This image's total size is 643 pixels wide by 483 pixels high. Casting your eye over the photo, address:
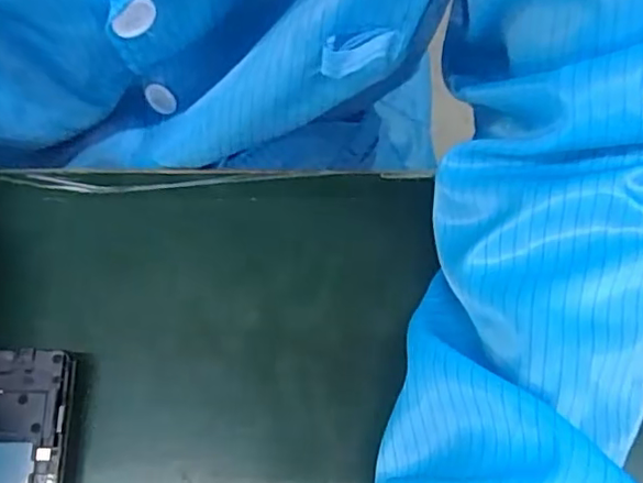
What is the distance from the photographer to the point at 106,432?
29.8cm

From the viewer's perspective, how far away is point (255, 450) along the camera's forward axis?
0.962ft

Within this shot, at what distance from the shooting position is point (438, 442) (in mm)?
227

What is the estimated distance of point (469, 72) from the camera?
307 millimetres

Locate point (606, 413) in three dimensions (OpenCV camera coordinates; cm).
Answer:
(9.8, 6.0, 21.4)

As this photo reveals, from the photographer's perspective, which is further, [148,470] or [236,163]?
[236,163]

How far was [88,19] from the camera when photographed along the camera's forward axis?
0.274 metres

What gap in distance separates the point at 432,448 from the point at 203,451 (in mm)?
121

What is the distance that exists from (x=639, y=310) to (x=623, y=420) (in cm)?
4.1

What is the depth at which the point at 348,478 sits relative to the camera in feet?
0.938

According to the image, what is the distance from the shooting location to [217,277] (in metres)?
0.333

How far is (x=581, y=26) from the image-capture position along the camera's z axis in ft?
0.767

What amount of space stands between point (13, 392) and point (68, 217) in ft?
0.331

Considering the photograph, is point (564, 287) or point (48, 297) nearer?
point (564, 287)

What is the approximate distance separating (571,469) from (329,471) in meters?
0.134

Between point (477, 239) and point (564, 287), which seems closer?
point (564, 287)

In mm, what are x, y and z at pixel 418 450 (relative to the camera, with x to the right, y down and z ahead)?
(37, 80, 233)

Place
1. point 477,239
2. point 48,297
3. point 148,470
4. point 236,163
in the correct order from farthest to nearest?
point 236,163 → point 48,297 → point 148,470 → point 477,239

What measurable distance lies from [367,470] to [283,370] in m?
0.063

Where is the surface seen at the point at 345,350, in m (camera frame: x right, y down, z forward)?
(0.012, 0.056, 0.311)

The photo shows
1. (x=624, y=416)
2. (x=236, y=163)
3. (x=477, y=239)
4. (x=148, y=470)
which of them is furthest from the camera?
(x=236, y=163)

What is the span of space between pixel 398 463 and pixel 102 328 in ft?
0.557

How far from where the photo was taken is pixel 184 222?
0.349m
